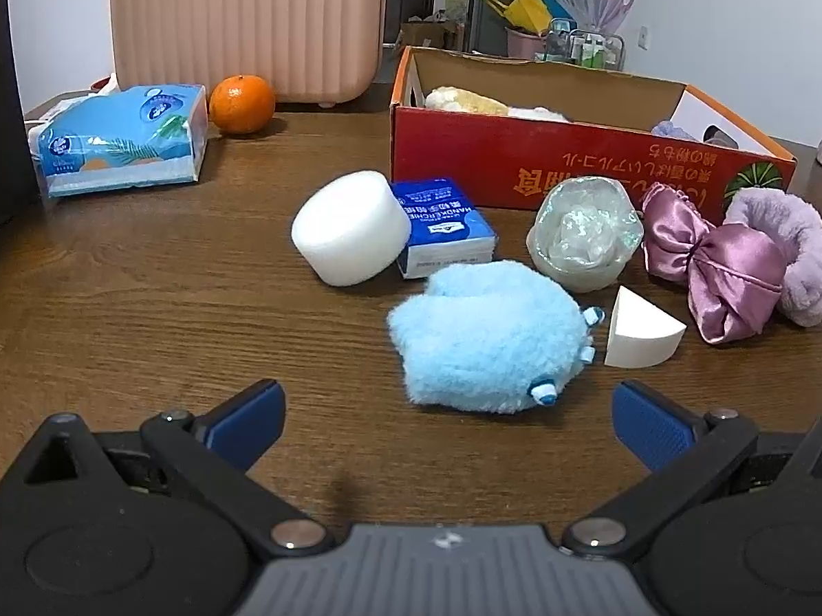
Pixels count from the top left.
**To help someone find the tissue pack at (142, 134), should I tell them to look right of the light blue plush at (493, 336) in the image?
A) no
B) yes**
A)

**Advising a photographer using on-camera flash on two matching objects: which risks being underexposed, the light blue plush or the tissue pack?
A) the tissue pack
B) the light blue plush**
A)

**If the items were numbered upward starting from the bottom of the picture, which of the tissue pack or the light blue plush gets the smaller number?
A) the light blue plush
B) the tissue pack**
A)

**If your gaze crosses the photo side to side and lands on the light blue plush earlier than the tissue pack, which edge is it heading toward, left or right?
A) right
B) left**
B)

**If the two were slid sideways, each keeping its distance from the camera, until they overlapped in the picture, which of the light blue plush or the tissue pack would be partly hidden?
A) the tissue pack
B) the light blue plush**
A)

